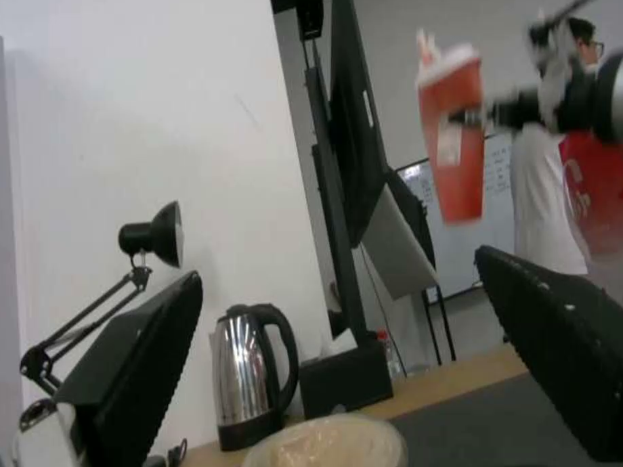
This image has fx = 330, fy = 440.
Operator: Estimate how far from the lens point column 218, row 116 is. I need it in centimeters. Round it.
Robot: 103 cm
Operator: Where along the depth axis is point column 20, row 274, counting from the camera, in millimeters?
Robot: 1019 mm
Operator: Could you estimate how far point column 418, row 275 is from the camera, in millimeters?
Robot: 1956 mm
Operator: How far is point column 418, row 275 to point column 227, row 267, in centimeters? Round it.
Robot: 132 cm
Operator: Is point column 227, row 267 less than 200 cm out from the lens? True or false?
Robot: true
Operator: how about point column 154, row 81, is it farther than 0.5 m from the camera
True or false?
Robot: true
